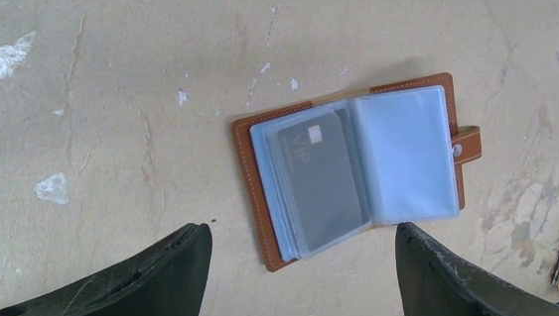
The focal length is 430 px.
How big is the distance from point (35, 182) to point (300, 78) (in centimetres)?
16.2

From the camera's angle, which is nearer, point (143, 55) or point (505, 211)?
point (143, 55)

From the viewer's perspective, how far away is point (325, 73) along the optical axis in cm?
28.5

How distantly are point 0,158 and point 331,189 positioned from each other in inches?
7.32

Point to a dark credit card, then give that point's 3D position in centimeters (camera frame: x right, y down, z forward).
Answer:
[319, 178], at (2.7, 1.4, 28.1)

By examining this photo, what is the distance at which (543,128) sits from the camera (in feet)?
1.192

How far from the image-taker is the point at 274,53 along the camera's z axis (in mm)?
272

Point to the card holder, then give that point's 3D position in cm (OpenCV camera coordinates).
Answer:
[408, 152], at (8.9, -0.4, 28.6)

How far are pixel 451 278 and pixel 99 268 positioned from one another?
0.729 ft

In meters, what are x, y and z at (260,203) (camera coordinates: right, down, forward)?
(-0.011, 0.029, 0.272)

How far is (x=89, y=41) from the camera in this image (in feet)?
0.780

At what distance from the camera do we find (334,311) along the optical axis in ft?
1.037

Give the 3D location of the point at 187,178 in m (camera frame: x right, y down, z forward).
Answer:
(-0.055, 0.013, 0.265)

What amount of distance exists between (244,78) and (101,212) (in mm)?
114

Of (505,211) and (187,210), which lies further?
(505,211)

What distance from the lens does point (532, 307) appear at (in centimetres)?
7.1

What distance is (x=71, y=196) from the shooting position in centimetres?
24.6

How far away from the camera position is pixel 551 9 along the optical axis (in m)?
0.345

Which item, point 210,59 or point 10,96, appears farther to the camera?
point 210,59
